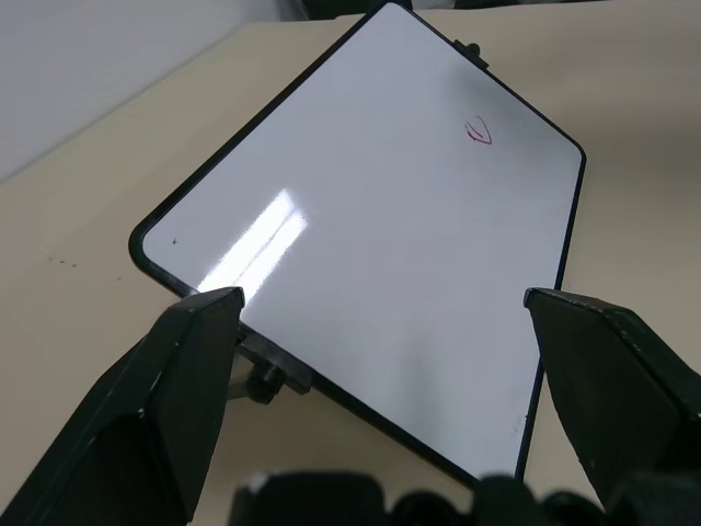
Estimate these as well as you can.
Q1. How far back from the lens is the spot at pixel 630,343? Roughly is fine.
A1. about 0.07 m

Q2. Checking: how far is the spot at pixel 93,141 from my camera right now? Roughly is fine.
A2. about 0.49 m

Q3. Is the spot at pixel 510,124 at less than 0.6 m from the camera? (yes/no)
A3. yes

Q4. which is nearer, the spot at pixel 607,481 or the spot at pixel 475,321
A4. the spot at pixel 607,481

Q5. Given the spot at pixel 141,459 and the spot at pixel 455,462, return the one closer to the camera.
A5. the spot at pixel 141,459

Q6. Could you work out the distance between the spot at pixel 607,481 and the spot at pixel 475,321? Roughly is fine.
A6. about 0.14 m

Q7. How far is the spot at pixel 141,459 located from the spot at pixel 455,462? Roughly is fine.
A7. about 0.15 m

